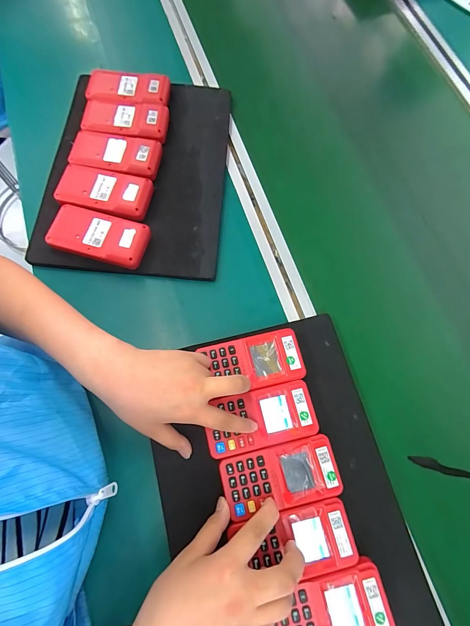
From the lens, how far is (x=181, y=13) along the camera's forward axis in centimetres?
64.0

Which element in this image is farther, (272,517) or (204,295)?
(204,295)

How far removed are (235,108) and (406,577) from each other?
0.677 metres

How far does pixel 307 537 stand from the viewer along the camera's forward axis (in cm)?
28.6

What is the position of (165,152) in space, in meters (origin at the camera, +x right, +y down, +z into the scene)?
(-0.103, -0.237, 0.460)

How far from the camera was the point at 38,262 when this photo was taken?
1.275ft

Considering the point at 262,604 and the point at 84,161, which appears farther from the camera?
the point at 84,161

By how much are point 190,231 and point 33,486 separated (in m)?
0.330

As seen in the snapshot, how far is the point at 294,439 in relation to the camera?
31.7 centimetres

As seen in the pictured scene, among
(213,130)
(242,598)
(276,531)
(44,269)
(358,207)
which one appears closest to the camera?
(242,598)

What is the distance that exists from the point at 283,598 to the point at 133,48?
0.939 meters

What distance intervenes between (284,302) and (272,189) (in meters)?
0.217

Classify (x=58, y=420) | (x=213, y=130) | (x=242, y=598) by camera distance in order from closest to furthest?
1. (x=242, y=598)
2. (x=58, y=420)
3. (x=213, y=130)

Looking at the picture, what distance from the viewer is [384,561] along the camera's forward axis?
30.4 cm

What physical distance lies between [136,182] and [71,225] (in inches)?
4.14

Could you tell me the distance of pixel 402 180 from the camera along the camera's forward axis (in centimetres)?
51.5

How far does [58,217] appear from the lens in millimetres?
394

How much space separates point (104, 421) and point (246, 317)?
210mm

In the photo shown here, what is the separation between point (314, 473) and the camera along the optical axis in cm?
30.6

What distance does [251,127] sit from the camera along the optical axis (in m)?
0.517

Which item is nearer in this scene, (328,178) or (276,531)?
(276,531)

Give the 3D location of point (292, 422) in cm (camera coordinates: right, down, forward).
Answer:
(6.3, 12.1, 32.3)

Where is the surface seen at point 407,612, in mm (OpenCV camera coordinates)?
(172, 298, 286)
